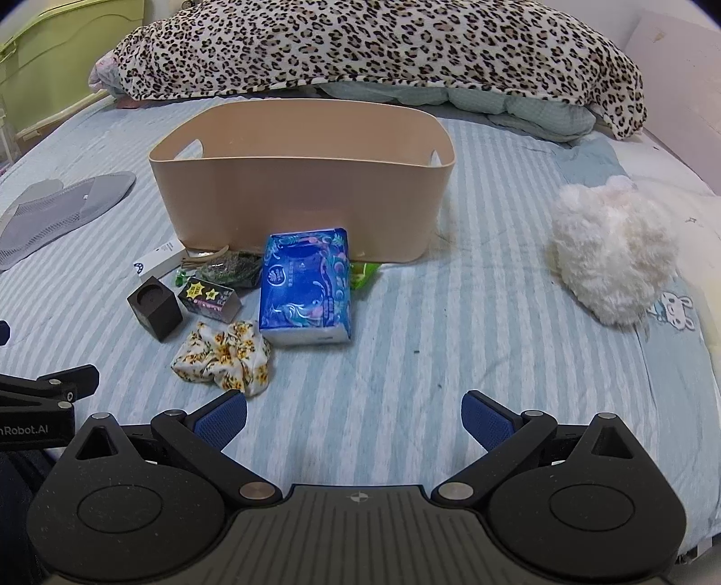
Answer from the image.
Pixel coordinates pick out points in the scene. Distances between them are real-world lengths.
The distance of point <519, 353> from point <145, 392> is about 33 cm.
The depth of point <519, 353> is 28 cm.
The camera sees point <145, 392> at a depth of 24 cm.
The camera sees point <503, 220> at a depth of 40 cm.
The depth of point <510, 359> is 28 cm.
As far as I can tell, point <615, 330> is 30 cm from the camera.
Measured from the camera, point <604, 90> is 51 cm away.
